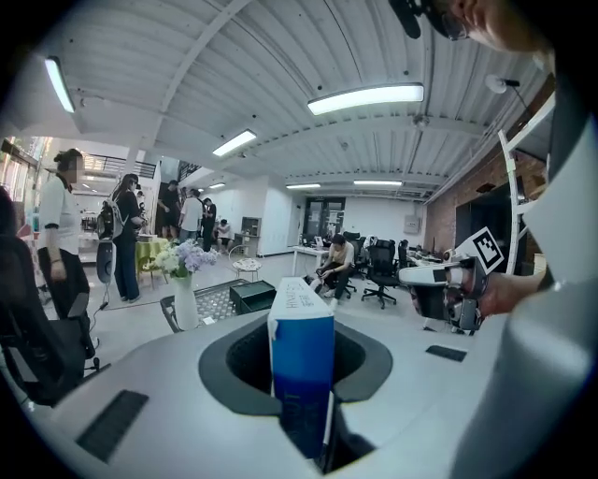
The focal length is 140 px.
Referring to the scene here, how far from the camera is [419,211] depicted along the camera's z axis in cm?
392.6

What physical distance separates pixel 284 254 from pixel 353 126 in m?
4.43

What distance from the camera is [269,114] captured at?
1784mm

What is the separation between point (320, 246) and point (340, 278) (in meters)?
0.67

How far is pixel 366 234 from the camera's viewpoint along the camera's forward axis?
15.898 feet

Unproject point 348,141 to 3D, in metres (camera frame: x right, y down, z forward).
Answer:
(1.025, -1.862, 2.282)

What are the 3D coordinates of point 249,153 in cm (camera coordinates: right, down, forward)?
(-108.3, -199.5, 291.7)

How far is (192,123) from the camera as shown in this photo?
5.544ft

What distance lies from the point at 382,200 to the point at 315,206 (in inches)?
102.97

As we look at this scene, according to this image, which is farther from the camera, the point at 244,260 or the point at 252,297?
the point at 244,260

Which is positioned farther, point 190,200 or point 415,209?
point 415,209

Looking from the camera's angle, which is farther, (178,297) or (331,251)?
(331,251)

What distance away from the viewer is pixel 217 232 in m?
4.04

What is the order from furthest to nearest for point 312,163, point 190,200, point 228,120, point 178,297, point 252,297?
point 312,163 > point 190,200 > point 228,120 > point 252,297 > point 178,297

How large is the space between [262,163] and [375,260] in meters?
3.69

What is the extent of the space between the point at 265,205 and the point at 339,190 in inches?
109.97

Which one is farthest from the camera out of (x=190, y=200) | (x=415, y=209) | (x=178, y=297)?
(x=415, y=209)

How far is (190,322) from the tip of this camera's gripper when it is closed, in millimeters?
660

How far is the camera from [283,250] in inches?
210.06

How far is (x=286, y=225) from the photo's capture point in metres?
5.27

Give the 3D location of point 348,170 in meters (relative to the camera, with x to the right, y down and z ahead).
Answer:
(1.464, -1.899, 3.552)

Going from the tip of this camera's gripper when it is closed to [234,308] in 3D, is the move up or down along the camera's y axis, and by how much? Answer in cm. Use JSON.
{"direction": "down", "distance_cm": 32.8}

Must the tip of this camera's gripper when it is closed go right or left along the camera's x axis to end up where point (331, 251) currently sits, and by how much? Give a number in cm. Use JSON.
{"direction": "right", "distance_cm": 63.4}

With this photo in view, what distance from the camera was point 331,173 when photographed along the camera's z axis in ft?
12.79

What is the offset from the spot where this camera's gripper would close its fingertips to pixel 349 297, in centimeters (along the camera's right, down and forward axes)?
(94.9, 96.6, 216.5)

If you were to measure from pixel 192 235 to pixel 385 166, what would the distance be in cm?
496.4

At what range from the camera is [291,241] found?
5627mm
